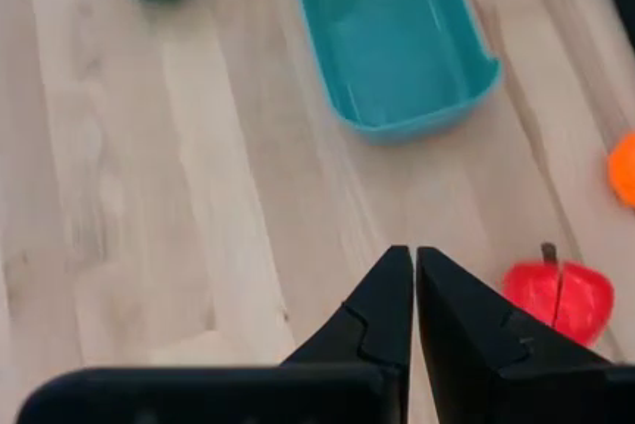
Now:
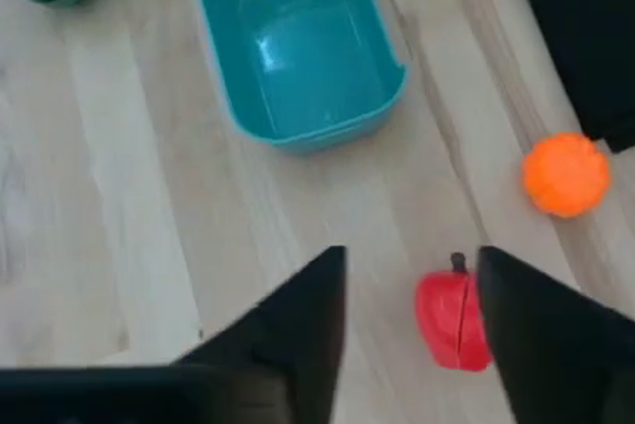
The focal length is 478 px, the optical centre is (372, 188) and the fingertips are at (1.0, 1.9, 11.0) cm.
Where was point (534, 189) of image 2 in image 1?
[620, 183]
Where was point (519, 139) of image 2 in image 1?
[602, 133]
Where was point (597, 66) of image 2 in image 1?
out of view
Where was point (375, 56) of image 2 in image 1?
[460, 50]
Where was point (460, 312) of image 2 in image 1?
[554, 299]
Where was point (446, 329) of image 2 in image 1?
[540, 315]
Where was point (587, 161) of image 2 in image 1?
out of view
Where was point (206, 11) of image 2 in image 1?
[302, 0]
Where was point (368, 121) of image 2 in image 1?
[458, 112]
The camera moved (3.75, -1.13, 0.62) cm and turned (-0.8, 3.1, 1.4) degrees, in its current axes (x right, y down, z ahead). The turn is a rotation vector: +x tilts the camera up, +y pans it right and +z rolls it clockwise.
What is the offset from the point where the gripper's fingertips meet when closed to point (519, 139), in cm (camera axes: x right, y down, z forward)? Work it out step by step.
Match in image 1: (602, 133)
Lens distortion: small
Without the rotation = (602, 133) rotated by (0.8, -3.1, -1.4) degrees = (570, 122)
Parallax in x = 570 − 519 = 51 px
Pixels from centre = 570 − 372 = 198 px
Depth = (focal length × move right − pixels from centre × move ahead) / parallax = (478 × 3.75 − 198 × 0.62) / 51 = (1792.5 − 122.76) / 51 = 1669.74 / 51 = 32.7 cm
Right of the camera = (x − centre x) × depth / focal length = (519 − 372) × 32.7 / 478 = 10.1 cm
Down from the camera = (y − centre y) × depth / focal length = (139 − 188) × 32.7 / 478 = -3.4 cm
Offset = (right, down, depth) − fingertips = (10.1, -3.4, 32.7) − (1.0, 1.9, 11.0) = (9.1, -5.3, 21.7) cm
Is that point where the fingertips would close? no
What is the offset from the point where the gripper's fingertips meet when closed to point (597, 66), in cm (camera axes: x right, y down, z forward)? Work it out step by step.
Match in image 1: out of view, so can't triangulate
Depth by eye ≈ 31.6 cm
Right of the camera = (x − centre x) × depth / focal length = (597 − 372) × 31.6 / 478 = 14.9 cm
Down from the camera = (y − centre y) × depth / focal length = (66 − 188) × 31.6 / 478 = -8.1 cm
Offset = (right, down, depth) − fingertips = (14.9, -8.1, 31.6) − (1.0, 1.9, 11.0) = (13.9, -10.0, 20.6) cm
Is that point where the fingertips would close? no
